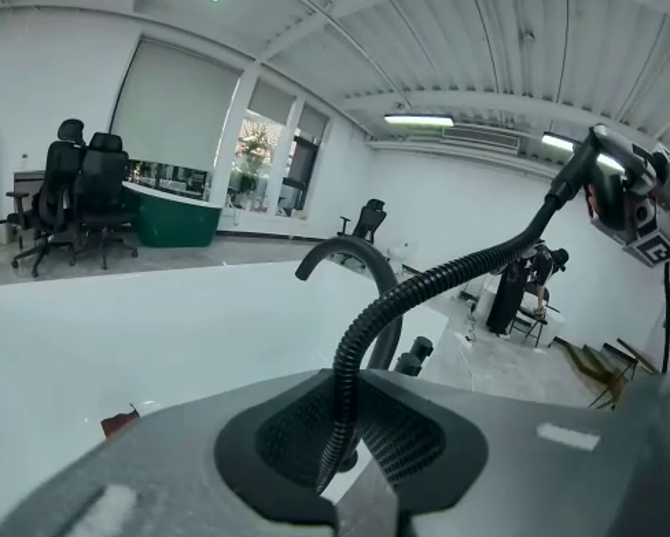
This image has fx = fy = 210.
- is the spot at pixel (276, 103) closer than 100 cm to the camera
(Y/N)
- N.
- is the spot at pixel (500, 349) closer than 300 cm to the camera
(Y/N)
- Y.
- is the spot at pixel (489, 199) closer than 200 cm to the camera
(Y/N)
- N.
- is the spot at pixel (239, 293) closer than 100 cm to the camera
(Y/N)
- Y.
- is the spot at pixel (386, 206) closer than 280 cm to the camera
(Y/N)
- N.
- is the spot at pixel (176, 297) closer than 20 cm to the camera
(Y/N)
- N.
